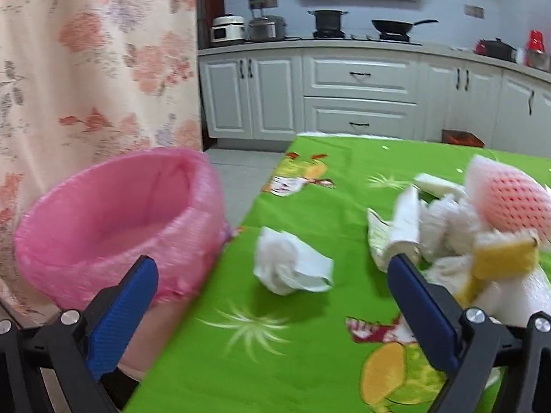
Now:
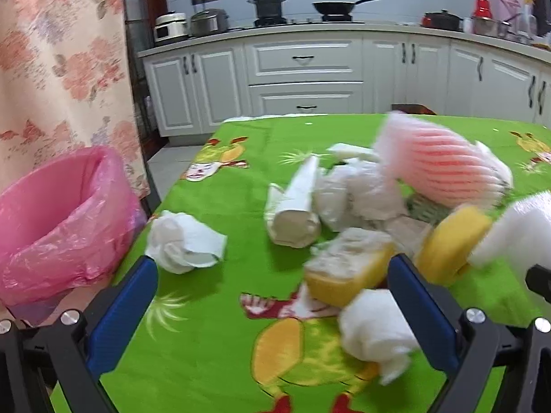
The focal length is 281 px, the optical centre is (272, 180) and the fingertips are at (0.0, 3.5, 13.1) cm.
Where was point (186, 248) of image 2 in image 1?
[296, 270]
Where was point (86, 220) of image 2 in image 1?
[188, 233]
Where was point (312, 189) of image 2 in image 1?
[418, 221]
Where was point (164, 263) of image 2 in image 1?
[270, 283]
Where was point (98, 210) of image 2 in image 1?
[202, 223]
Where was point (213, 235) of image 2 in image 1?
[321, 259]
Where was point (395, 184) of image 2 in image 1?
[487, 223]
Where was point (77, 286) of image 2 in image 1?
[165, 301]
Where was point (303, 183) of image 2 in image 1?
[409, 214]
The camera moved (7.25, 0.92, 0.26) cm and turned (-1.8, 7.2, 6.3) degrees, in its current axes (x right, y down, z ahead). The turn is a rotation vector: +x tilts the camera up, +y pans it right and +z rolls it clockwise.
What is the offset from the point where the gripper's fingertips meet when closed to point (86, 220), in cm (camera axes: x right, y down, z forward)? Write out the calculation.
Same point in image 1: (188, 233)
Lens distortion: too large to triangulate
Depth by eye ≈ 20.1 cm
Right of the camera ≈ -16.0 cm
Down from the camera ≈ 3.4 cm
Offset = (right, down, depth) - fingertips = (-16.0, 3.4, 20.1) - (0.0, 3.5, 13.1) = (-16.0, -0.1, 7.0) cm
Between the fingers? no
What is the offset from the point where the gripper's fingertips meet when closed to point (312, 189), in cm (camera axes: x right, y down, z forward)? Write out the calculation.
Same point in image 1: (418, 221)
Lens distortion: too large to triangulate
Depth by eye ≈ 25.0 cm
Right of the camera = (x - centre x) × depth / focal length = (312 - 272) × 25.0 / 281 = 3.6 cm
Down from the camera = (y - centre y) × depth / focal length = (189 - 180) × 25.0 / 281 = 0.8 cm
Offset = (right, down, depth) - fingertips = (3.6, 0.8, 25.0) - (0.0, 3.5, 13.1) = (3.6, -2.7, 11.9) cm
Between the fingers? no
